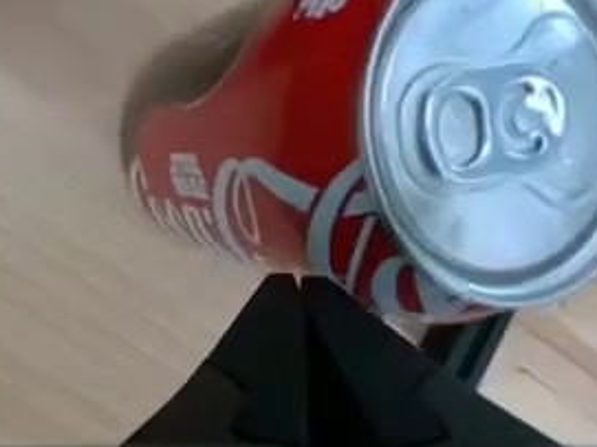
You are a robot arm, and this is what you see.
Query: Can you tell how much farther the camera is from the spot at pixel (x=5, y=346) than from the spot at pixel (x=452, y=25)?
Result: Looks like 0.072 m.
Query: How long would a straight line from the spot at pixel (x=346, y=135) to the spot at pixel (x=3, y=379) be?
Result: roughly 0.118 m
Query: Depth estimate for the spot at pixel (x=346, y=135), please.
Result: Approximately 0.094 m.
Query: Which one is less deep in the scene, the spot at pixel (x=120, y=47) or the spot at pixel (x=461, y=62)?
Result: I'd say the spot at pixel (x=461, y=62).
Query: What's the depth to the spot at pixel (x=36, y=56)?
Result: Somewhere near 0.168 m.
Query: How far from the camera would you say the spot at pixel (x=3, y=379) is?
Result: 0.168 m, roughly.
